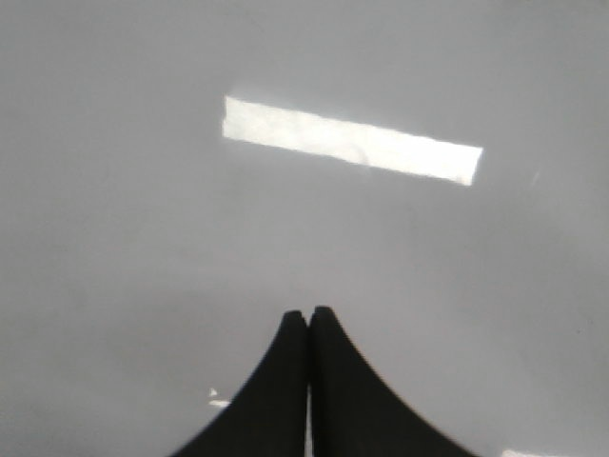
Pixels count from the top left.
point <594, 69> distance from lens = 24 centimeters
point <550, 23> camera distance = 25 centimeters
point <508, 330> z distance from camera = 19 centimeters
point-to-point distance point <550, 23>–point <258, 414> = 26 centimeters
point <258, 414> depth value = 7 centimeters
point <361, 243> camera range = 20 centimeters
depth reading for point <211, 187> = 21 centimeters
